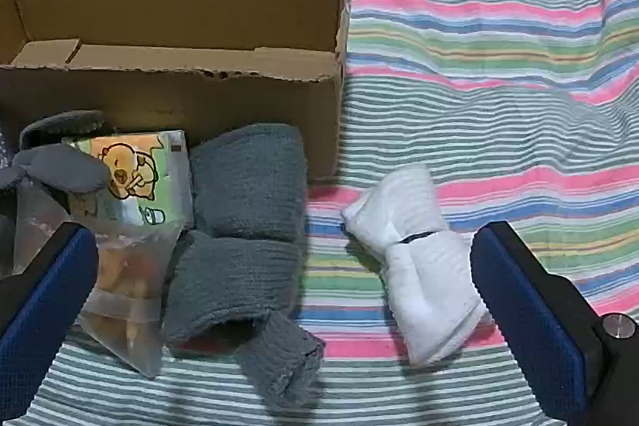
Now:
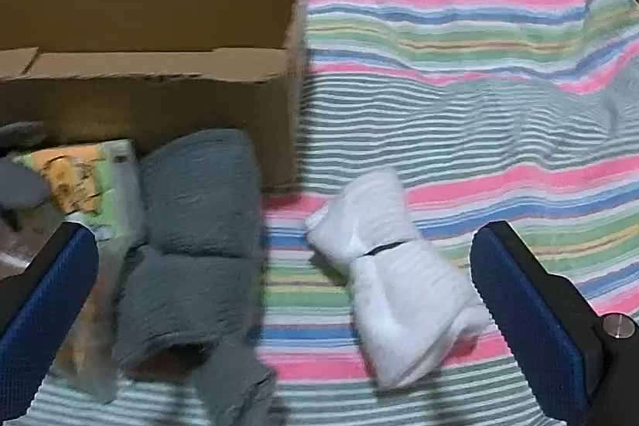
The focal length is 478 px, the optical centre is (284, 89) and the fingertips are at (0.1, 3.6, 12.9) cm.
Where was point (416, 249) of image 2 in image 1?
[444, 239]
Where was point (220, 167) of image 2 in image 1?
[271, 158]
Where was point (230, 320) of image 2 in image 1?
[280, 297]
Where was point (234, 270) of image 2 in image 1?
[283, 252]
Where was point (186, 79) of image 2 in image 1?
[245, 76]
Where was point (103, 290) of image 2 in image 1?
[154, 270]
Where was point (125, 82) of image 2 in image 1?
[185, 76]
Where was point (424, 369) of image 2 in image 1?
[450, 348]
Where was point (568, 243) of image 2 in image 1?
[578, 241]
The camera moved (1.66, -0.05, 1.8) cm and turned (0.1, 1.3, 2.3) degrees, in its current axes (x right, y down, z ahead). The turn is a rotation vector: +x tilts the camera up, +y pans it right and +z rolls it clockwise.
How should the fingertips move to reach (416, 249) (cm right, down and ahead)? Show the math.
Match in image 1: (444, 239)
Lens distortion: too large to triangulate
Depth ~ 18.1 cm
Right of the camera ~ 5.4 cm
Down from the camera ~ 6.5 cm
From the fingertips = (right, down, depth) - fingertips = (5.4, 6.5, 18.1) - (0.1, 3.6, 12.9) = (5.3, 2.9, 5.2) cm
Would closing now pinch that exact spot? no
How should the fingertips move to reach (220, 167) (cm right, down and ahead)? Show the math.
Match in image 1: (271, 158)
Lens distortion: small
Corrected for the turn = (271, 158) rotated by (-0.1, -1.3, -2.3) degrees = (263, 160)
Disparity in x = 263 - 220 = 43 px
Pixels from centre = 263 - 284 = -21 px
Depth = (focal length * move right - pixels from centre * move ahead) / disparity = (478 * 1.66 - (-21) * 1.8) / 43 = (793.48 - (-37.8)) / 43 = 831.28 / 43 = 19.3 cm
Right of the camera = (x - centre x) * depth / focal length = (220 - 284) * 19.3 / 478 = -2.6 cm
Down from the camera = (y - centre y) * depth / focal length = (167 - 89) * 19.3 / 478 = 3.1 cm
From the fingertips = (right, down, depth) - fingertips = (-2.6, 3.1, 19.3) - (0.1, 3.6, 12.9) = (-2.7, -0.5, 6.4) cm
Would closing now pinch that exact spot? no
